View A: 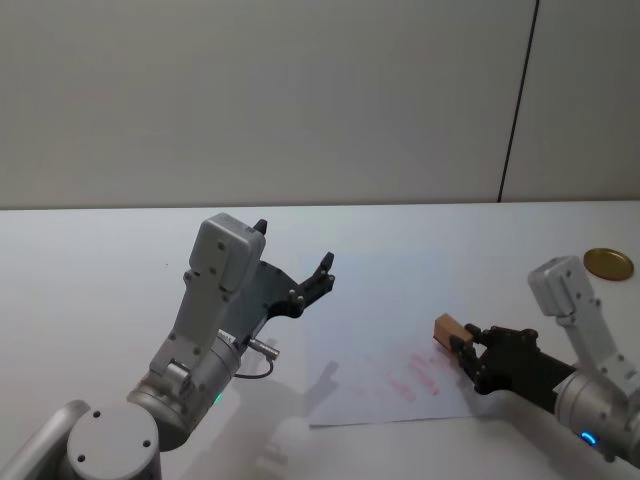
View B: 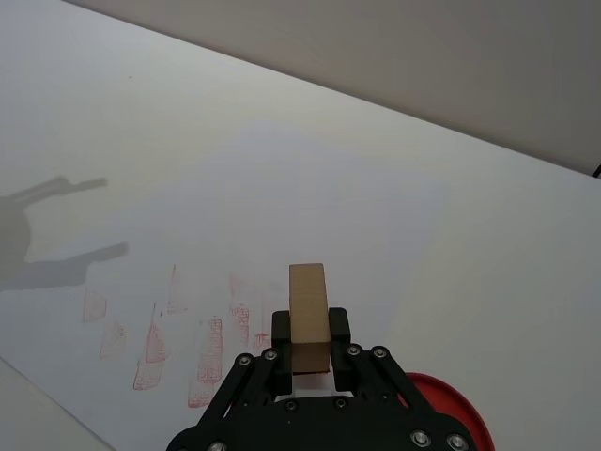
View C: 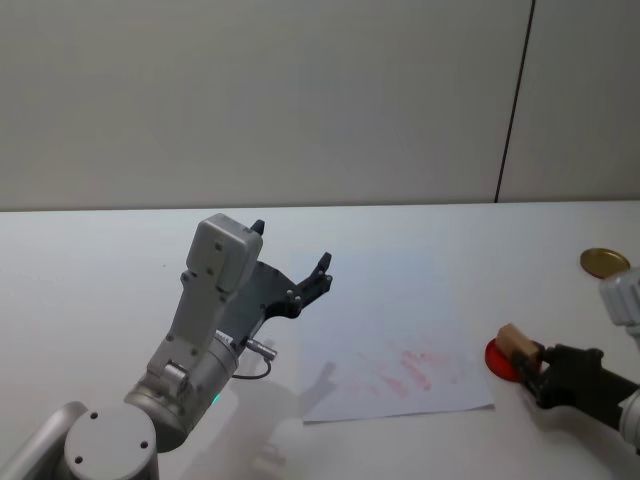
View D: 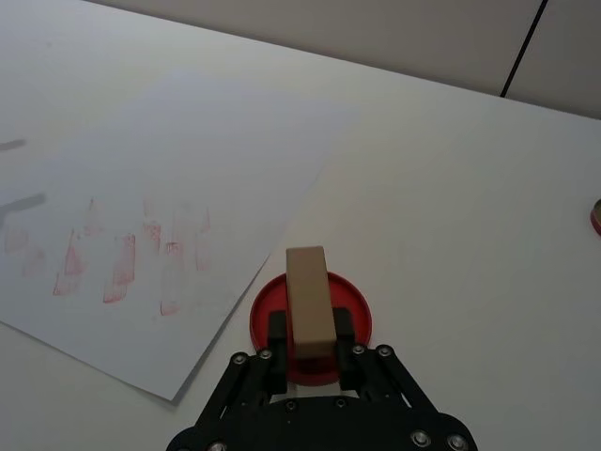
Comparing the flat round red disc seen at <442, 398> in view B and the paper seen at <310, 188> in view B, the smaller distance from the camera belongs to the flat round red disc.
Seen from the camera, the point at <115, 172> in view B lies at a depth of 11.6 inches.
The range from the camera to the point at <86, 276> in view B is 9.0 inches.
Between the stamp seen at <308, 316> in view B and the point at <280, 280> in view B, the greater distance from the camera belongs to the point at <280, 280> in view B.
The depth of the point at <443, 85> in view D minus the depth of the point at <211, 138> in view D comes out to 3.2 inches.
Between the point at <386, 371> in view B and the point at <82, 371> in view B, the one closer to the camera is the point at <386, 371> in view B.
